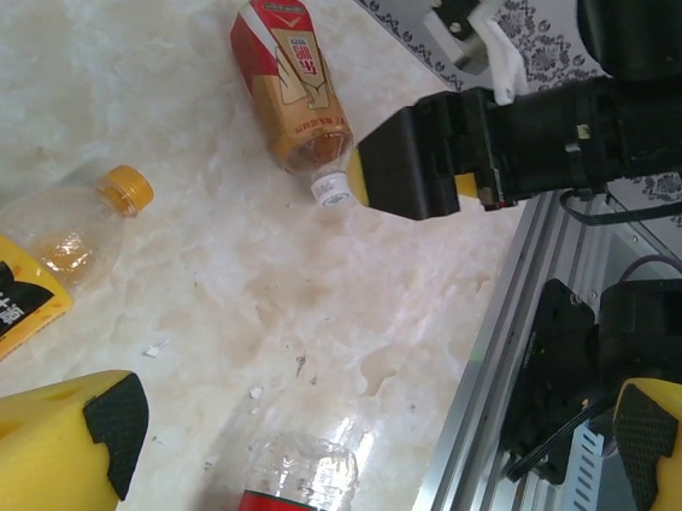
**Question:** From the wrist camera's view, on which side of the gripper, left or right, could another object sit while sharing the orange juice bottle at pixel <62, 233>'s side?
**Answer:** Left

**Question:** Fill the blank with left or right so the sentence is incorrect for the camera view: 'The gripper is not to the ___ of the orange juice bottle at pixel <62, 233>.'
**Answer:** Right

